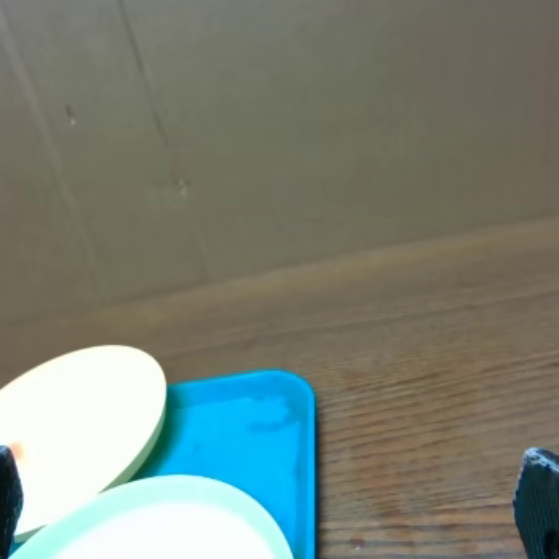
[INFO] the tray at (254,419) lateral position vs fingertips (inches): left: 0.4
[INFO] TCP to the tray at (254,419) along tool axis (inches): 9.5
